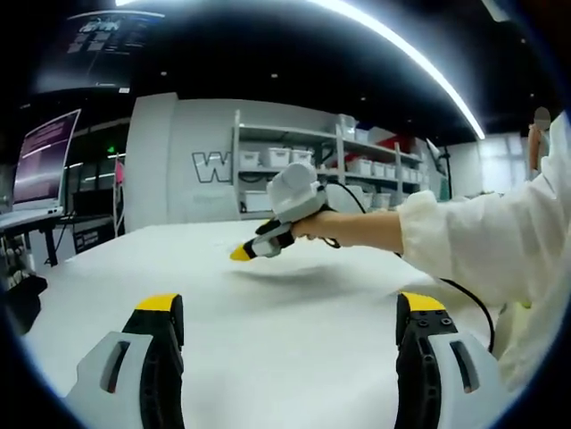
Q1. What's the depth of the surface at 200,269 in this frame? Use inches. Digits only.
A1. 12.8

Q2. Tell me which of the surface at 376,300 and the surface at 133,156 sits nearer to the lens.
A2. surface at 376,300

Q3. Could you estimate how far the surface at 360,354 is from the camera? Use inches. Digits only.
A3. 4.7

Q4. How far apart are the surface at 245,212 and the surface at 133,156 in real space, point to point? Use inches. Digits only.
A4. 73.2

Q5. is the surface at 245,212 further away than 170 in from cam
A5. No.

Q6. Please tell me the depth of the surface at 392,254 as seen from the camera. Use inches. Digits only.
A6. 15.4

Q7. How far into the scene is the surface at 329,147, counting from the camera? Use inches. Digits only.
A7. 126.2

